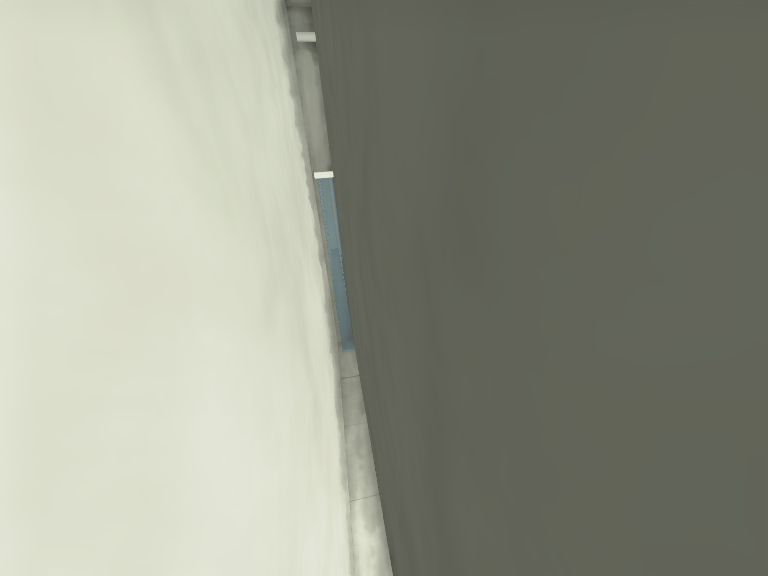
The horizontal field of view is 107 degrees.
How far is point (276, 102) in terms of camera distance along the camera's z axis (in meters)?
0.966

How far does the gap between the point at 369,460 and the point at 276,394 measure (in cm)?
197.1

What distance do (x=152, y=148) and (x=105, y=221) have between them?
0.302ft

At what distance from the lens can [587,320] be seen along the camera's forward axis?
8.3cm

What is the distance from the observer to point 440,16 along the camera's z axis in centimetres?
14.7

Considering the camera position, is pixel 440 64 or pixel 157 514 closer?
pixel 440 64

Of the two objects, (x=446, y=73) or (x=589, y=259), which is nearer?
(x=589, y=259)

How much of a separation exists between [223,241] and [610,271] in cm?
37.1

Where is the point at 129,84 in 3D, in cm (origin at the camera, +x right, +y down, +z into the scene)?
(-18.5, -14.8, 20.6)

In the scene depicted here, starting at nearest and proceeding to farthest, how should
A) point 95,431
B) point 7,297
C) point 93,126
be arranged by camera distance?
point 7,297 → point 95,431 → point 93,126

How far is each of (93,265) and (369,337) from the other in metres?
0.792

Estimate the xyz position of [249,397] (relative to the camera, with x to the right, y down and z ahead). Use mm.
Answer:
(-169, 137, 357)

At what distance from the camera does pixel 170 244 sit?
231mm

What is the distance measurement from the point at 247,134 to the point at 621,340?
622 millimetres

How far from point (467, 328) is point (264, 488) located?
0.369 metres

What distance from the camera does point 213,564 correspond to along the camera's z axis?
230 millimetres

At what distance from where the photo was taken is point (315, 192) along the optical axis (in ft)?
9.359

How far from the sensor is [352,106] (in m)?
0.556

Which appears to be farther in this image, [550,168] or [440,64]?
[440,64]

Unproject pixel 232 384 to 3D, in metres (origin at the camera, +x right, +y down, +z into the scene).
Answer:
(-0.166, 0.106, 0.312)

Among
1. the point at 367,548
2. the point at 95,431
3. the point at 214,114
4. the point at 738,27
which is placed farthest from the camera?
the point at 367,548

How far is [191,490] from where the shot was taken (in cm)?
21.4

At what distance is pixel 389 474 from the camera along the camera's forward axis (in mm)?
864
